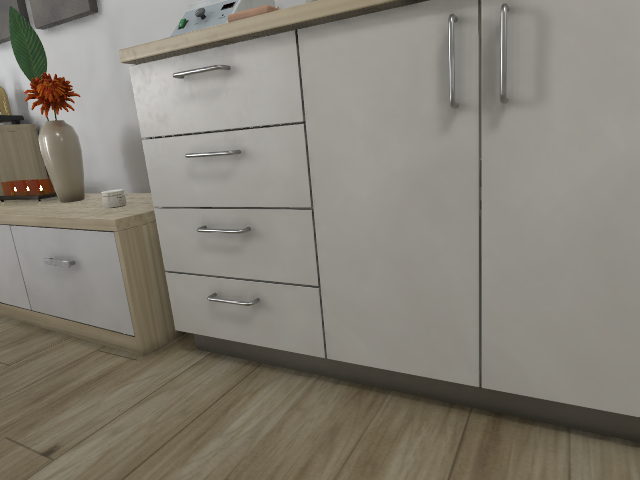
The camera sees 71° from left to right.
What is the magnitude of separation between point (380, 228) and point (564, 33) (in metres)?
0.448

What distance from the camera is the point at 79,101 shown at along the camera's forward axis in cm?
205.2

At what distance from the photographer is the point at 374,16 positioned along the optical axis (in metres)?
0.810

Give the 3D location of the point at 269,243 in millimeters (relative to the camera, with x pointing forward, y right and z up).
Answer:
(1054, -120, -8)

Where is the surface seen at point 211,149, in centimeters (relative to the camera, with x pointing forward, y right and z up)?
(106.6, -26.0, 21.7)

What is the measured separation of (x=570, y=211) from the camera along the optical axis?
2.426 feet

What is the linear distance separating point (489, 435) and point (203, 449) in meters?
0.587

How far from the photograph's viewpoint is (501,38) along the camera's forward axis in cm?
69.3

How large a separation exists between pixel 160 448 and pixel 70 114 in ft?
5.801

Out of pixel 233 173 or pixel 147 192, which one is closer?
pixel 233 173

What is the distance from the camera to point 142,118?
3.768ft

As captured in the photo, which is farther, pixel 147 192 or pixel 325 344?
pixel 147 192

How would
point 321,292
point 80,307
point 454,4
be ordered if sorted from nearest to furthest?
point 454,4
point 321,292
point 80,307

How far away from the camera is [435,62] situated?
78.1 centimetres

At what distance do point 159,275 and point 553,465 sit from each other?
1.140 metres

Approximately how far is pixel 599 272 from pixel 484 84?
0.369 m

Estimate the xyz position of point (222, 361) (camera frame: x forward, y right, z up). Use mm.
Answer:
(1291, -283, -352)

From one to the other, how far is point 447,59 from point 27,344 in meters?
1.588

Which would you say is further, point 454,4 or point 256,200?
point 256,200

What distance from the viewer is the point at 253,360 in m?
1.273

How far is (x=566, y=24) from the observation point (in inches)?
26.73

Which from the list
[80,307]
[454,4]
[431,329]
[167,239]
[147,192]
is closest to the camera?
[454,4]

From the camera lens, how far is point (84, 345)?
148.0 centimetres
